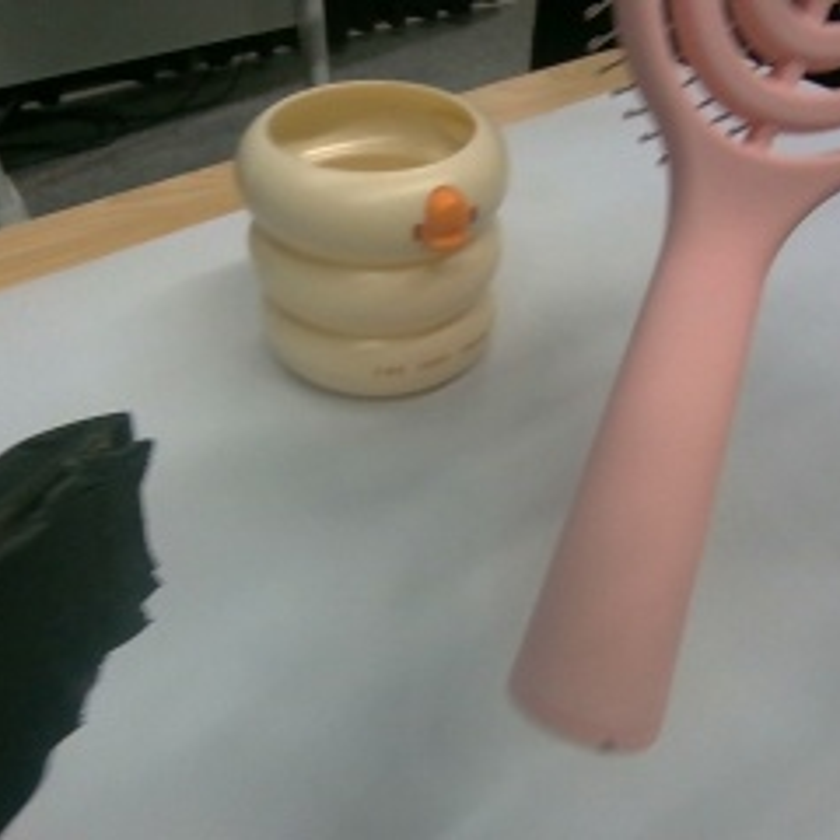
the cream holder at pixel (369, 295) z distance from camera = 279 millimetres
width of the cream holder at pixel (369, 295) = 96 millimetres
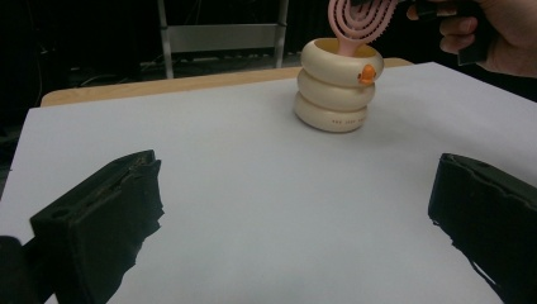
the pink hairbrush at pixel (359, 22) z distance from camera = 308 millimetres
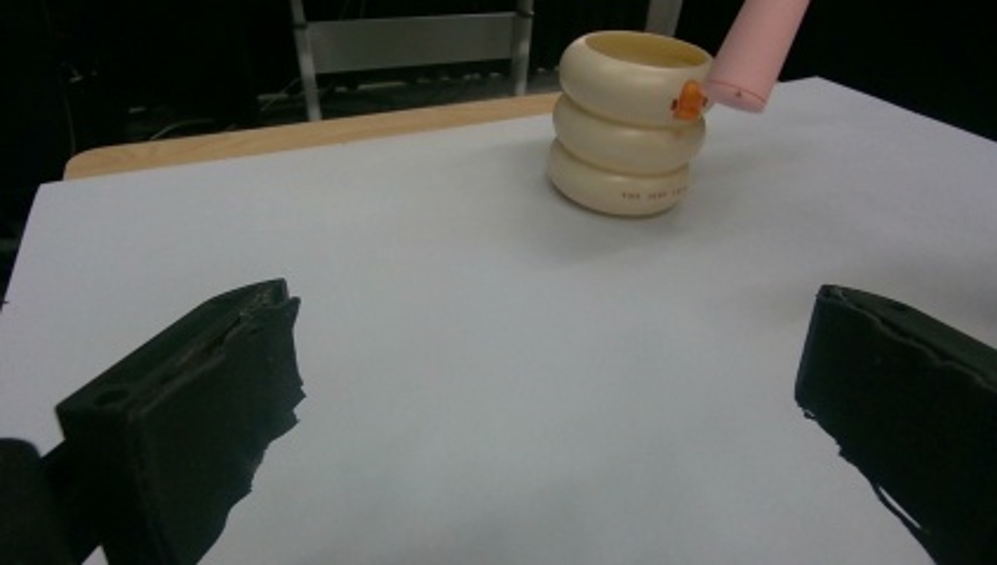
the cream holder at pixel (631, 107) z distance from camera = 300 millimetres
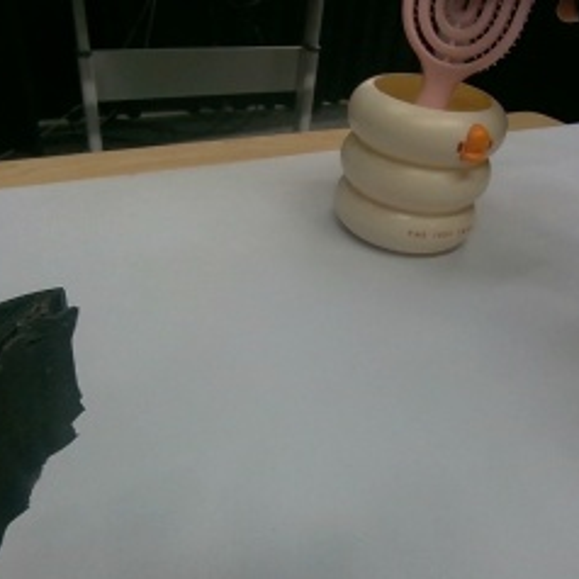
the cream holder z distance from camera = 317 millimetres
